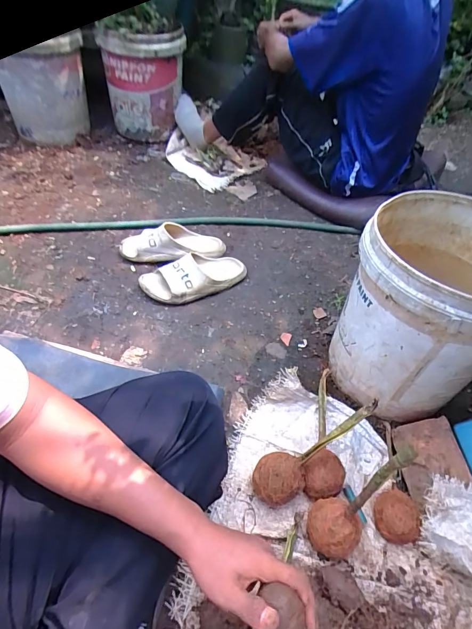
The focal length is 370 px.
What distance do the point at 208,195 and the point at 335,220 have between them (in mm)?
453

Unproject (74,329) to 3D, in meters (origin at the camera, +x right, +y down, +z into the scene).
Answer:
(-0.369, 0.034, 0.837)

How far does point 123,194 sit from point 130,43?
51.3cm

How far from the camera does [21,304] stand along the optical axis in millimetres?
872

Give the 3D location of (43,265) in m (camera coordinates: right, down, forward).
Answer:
(-0.517, -0.131, 0.979)

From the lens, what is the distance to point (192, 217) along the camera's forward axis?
1150 millimetres

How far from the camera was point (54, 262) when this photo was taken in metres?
0.99

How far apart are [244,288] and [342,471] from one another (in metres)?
0.53

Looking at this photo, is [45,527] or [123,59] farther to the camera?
[123,59]

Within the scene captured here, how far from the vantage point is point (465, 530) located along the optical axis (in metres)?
0.55

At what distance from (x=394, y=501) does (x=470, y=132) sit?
6.448 ft

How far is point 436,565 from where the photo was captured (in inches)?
22.89

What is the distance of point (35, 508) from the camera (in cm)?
41.3

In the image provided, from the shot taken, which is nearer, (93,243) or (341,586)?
(341,586)

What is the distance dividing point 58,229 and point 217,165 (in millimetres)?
670

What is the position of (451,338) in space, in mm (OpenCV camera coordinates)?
(327, 36, 554)

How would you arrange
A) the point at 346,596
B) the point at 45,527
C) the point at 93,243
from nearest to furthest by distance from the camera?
the point at 45,527, the point at 346,596, the point at 93,243

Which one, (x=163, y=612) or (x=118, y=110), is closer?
(x=163, y=612)

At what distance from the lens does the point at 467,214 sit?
694 mm

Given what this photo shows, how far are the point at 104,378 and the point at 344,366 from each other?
498mm

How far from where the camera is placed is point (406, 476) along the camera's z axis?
669 mm

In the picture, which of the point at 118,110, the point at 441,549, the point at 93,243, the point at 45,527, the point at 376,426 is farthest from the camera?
the point at 118,110

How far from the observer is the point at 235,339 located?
0.87 meters
